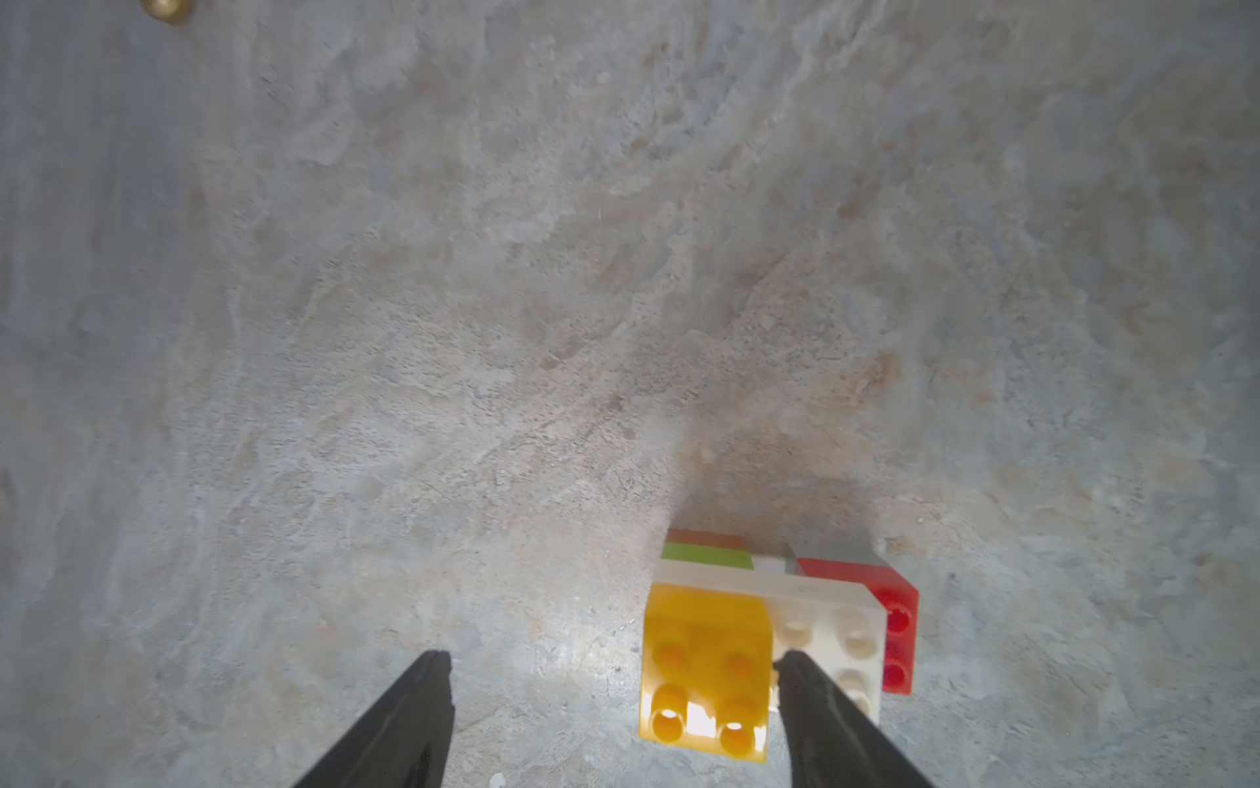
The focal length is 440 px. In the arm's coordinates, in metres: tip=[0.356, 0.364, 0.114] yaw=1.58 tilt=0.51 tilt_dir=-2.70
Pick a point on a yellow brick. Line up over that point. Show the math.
Yellow brick: at (703, 655)
Spot straight below the gripper: (637, 613)
Gap right in the image ~ 0.018 m
Gap up in the image ~ -0.007 m
Image right, in the arm's axes = (cos(yaw), sin(yaw)) = (cos(1.58), sin(1.58)) = (-0.009, 1.000)
Image up, in the arm's axes = (-sin(yaw), cos(yaw)) = (-1.000, -0.009)
Move = gap right * image right + gap up * image up = 0.018 * (-0.009, 1.000) + (-0.007) * (-1.000, -0.009) = (0.007, 0.018) m
Goal = tip + move = (0.356, 0.364) + (0.007, 0.018) = (0.363, 0.382) m
Distance to move = sqrt(0.007**2 + 0.018**2) = 0.019 m
Lined up before the move (within 0.02 m)? 0.019 < 0.02, so yes
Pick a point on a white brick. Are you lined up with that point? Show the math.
White brick: at (836, 628)
Spot straight below the gripper: (637, 613)
Gap right in the image ~ 0.054 m
Gap up in the image ~ -0.002 m
Image right, in the arm's axes = (cos(yaw), sin(yaw)) = (cos(1.58), sin(1.58)) = (-0.009, 1.000)
Image up, in the arm's axes = (-sin(yaw), cos(yaw)) = (-1.000, -0.009)
Move = gap right * image right + gap up * image up = 0.054 * (-0.009, 1.000) + (-0.002) * (-1.000, -0.009) = (0.002, 0.054) m
Goal = tip + move = (0.356, 0.364) + (0.002, 0.054) = (0.358, 0.418) m
Distance to move = sqrt(0.002**2 + 0.054**2) = 0.054 m
Lined up (within 0.02 m)? 0.054 >= 0.02, so no
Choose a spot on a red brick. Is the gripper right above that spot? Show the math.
Red brick: at (898, 614)
Spot straight below the gripper: (637, 613)
Gap right in the image ~ 0.076 m
Gap up in the image ~ -0.006 m
Image right, in the arm's axes = (cos(yaw), sin(yaw)) = (cos(1.58), sin(1.58)) = (-0.009, 1.000)
Image up, in the arm's axes = (-sin(yaw), cos(yaw)) = (-1.000, -0.009)
Move = gap right * image right + gap up * image up = 0.076 * (-0.009, 1.000) + (-0.006) * (-1.000, -0.009) = (0.005, 0.076) m
Goal = tip + move = (0.356, 0.364) + (0.005, 0.076) = (0.361, 0.440) m
Distance to move = sqrt(0.005**2 + 0.076**2) = 0.076 m
Lined up (within 0.02 m)? 0.076 >= 0.02, so no
